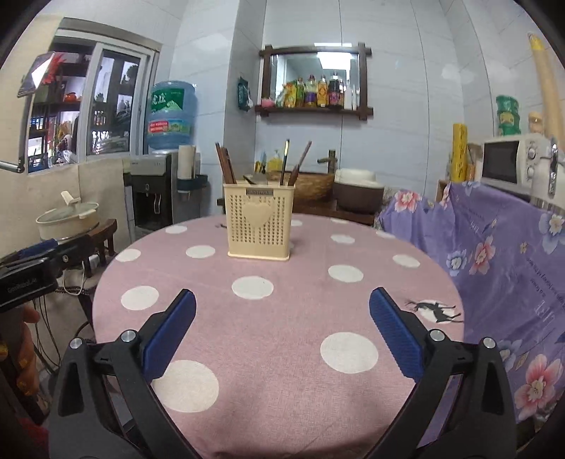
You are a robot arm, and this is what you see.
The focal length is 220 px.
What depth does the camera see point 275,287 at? 36.0 cm.
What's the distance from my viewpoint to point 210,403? 14.7 cm.
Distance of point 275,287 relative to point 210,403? 23.1 cm.
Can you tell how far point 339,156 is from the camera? 132.2 cm.
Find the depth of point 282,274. 40.1 cm.
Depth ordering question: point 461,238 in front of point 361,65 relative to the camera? Yes.
